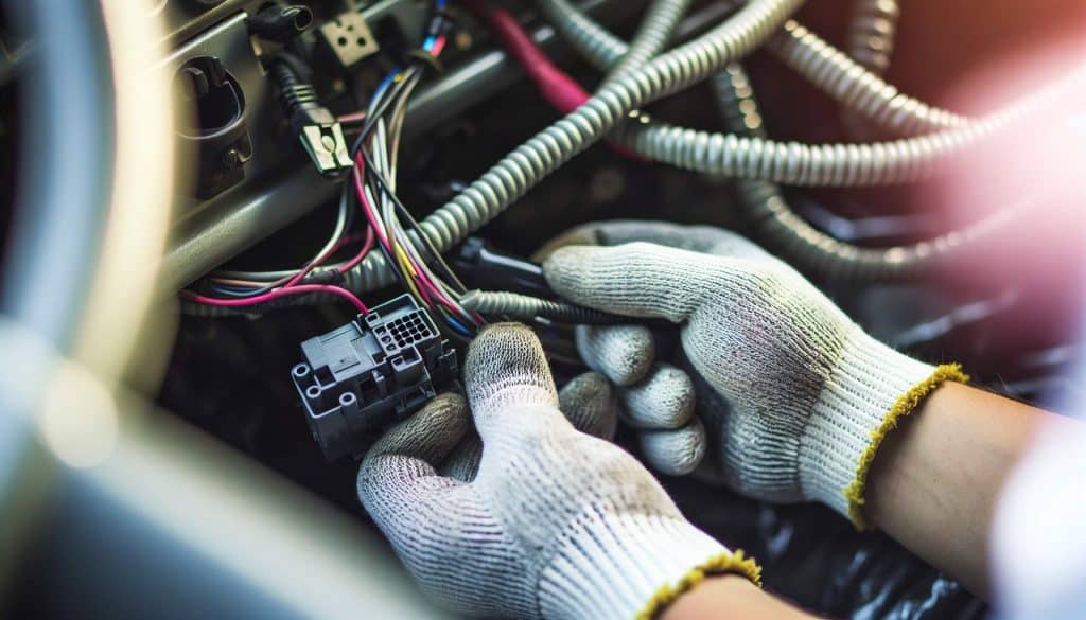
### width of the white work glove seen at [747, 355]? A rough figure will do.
121 mm.

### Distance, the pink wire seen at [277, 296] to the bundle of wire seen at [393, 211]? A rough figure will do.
76 mm.

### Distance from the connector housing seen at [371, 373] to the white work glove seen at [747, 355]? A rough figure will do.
186 mm.

